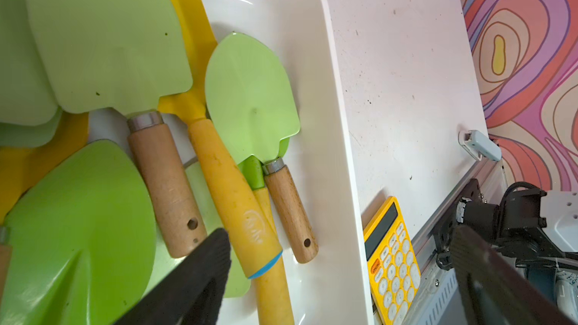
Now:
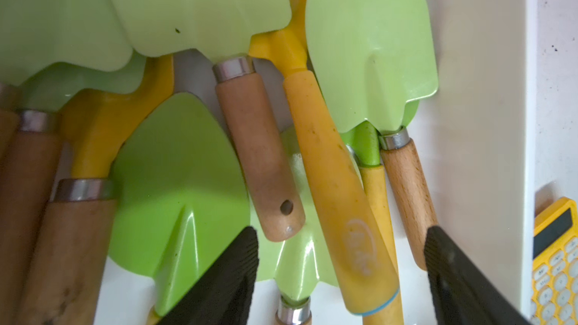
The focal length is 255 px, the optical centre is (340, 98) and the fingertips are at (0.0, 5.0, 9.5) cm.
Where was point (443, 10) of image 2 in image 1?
[297, 79]
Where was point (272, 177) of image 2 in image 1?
[180, 200]
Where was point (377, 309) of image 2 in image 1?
[266, 267]
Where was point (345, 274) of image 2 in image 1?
[244, 249]
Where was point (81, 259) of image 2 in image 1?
out of view
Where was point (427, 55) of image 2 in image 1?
[291, 107]
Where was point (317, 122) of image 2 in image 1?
[218, 151]
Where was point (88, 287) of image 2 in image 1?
out of view
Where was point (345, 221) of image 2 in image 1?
[243, 213]
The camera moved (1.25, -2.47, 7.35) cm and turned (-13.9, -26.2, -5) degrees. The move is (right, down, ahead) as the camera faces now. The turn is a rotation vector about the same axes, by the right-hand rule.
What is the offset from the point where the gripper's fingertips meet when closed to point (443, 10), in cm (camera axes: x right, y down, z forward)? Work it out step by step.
Same point in image 1: (297, 79)
Lens distortion: small, but non-square pixels can throw off triangulation
Estimated depth: about 14.8 cm
Right of the camera: about 5.9 cm
Down from the camera: about -4.8 cm
From the fingertips = (right, down, depth) - fingertips = (5.9, -4.8, 14.8) - (0.0, 5.0, 9.5) = (5.9, -9.8, 5.3) cm
If I closed now, would that point be between the fingertips? no
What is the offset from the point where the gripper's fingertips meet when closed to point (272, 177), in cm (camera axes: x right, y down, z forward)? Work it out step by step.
Same point in image 1: (180, 200)
Lens distortion: small
Without the rotation = (180, 200) rotated by (13.9, 26.2, 5) degrees = (314, 116)
Disparity in y = 116 - 177 = -61 px
Pixels from centre = 116 - 98 = 18 px
Depth = (focal length * move down - pixels from centre * move ahead) / disparity = (255 * (-2.47) - 18 * 7.35) / (-61) = (-629.85 - 132.3) / (-61) = -762.15 / (-61) = 12.5 cm
Right of the camera: about -3.3 cm
Down from the camera: about 3.6 cm
From the fingertips = (right, down, depth) - fingertips = (-3.3, 3.6, 12.5) - (0.0, 5.0, 9.5) = (-3.3, -1.4, 3.0) cm
If I closed now, would that point be between the fingertips? no
